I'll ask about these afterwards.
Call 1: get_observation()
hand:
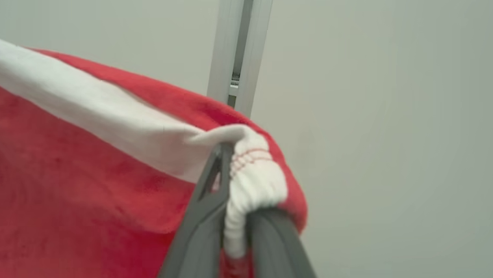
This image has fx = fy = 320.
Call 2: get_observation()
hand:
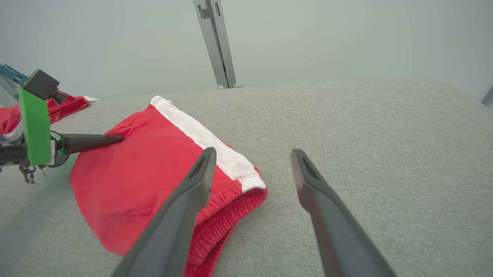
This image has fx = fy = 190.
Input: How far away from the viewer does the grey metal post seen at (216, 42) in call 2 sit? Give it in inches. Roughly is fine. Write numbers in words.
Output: twenty-five inches
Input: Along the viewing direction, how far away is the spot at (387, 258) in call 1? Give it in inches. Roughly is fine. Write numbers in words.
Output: twenty-two inches
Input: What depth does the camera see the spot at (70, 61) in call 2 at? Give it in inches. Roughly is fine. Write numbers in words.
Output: twenty-eight inches
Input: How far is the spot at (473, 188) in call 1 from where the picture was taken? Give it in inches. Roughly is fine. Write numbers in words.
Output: twenty inches
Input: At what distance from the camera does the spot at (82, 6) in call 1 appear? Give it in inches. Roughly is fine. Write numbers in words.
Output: twenty-three inches
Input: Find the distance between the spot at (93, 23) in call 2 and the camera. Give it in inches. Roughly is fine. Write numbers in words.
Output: twenty-four inches
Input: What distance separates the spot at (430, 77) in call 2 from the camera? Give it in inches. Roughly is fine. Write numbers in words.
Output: twenty-five inches
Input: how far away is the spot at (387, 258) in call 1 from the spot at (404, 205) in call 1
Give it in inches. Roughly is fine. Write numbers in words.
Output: four inches
